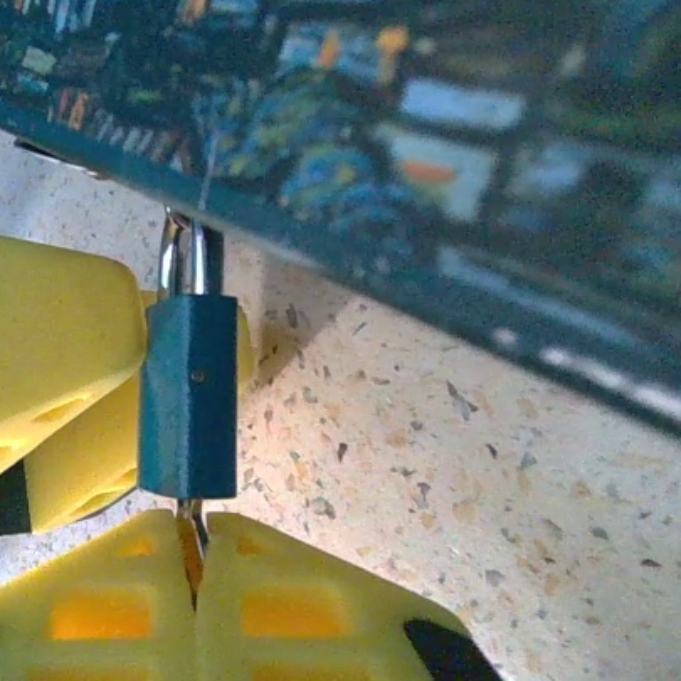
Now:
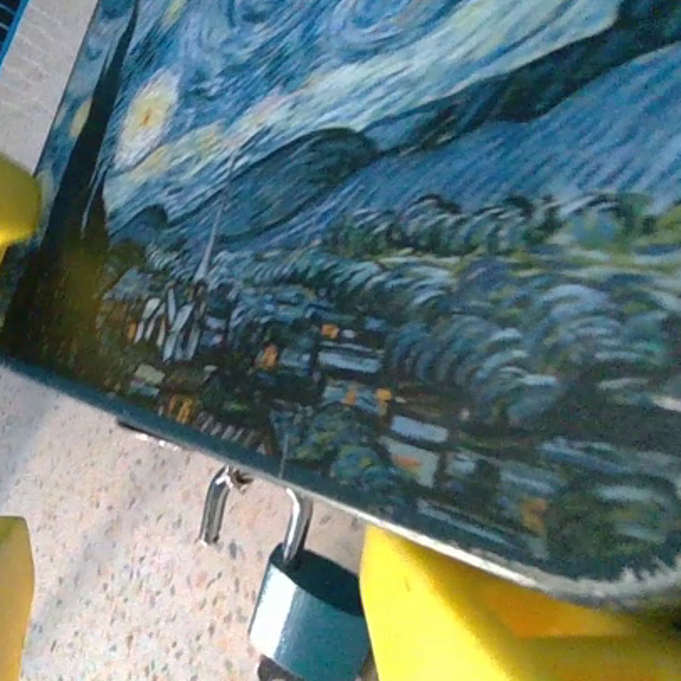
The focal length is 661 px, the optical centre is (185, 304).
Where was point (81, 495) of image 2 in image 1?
hidden
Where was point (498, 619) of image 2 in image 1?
on the gripper
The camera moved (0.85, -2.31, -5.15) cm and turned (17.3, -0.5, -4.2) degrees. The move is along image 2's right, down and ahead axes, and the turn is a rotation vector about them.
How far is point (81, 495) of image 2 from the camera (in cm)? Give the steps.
In image 1: hidden, so can't triangulate
Depth ≈ 25.5 cm
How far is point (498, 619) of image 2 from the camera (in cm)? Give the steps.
In image 1: it moves with the camera, so can't triangulate
Depth ≈ 6.4 cm
